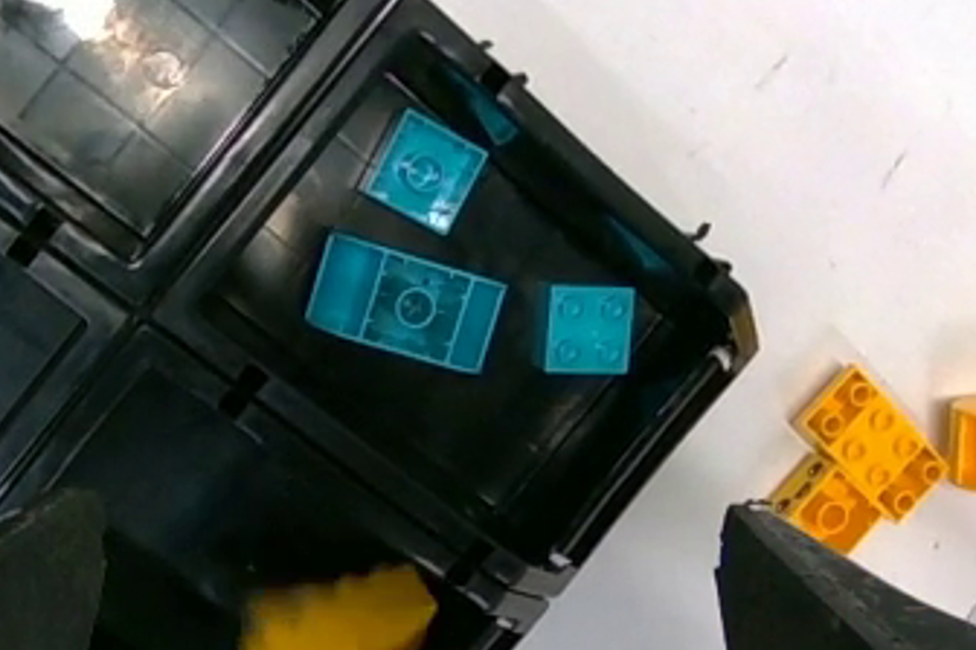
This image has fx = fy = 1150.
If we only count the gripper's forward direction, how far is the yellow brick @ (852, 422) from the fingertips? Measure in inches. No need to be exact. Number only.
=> 8
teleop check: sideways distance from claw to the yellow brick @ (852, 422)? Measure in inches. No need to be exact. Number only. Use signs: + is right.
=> +6
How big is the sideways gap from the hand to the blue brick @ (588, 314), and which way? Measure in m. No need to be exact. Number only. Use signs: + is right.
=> +0.05
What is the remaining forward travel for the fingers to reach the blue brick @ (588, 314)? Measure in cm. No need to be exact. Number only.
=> 20
